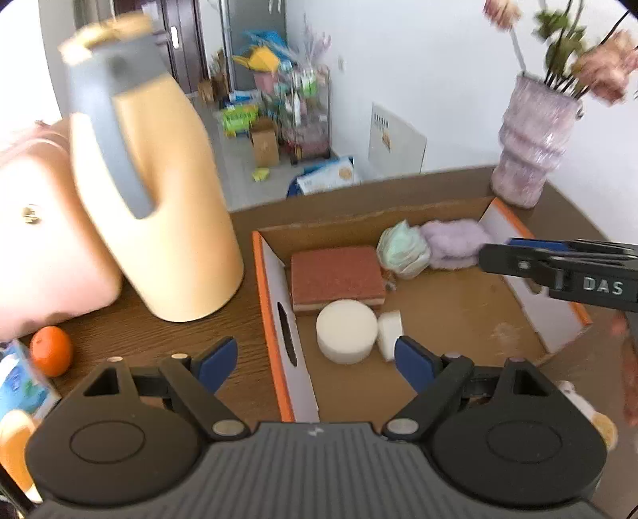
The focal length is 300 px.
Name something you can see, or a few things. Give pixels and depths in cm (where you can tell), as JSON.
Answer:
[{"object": "red-brown sponge", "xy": [337, 275], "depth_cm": 32.4}, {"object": "pink bag", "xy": [43, 239]}, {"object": "blue carton", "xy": [20, 387]}, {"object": "lilac fluffy cloth", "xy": [455, 239], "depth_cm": 34.3}, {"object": "tall yellow jug", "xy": [167, 191], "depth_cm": 21.0}, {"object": "open cardboard box", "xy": [275, 319], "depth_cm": 25.5}]

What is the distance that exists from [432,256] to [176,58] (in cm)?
448.8

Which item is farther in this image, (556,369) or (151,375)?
(556,369)

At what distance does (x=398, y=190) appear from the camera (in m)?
0.49

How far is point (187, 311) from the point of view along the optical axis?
307 millimetres

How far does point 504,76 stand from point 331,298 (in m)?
0.80

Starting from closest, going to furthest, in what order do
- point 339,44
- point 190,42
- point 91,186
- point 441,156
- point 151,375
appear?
point 151,375, point 91,186, point 441,156, point 339,44, point 190,42

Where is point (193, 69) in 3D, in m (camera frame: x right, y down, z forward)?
(-1.742, -2.777, 3.277)

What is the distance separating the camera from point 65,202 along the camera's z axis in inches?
8.28

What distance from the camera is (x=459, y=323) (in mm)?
313

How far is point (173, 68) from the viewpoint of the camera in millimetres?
3147

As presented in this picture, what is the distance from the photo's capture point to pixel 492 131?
70.5cm

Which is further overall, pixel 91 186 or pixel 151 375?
pixel 91 186

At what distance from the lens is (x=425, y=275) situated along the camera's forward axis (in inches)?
14.14

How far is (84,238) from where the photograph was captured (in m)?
0.24

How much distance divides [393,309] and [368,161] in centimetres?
132.3

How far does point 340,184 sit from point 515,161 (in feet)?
3.33

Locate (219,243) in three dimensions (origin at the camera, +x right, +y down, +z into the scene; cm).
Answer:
(-10.0, -2.3, 29.3)
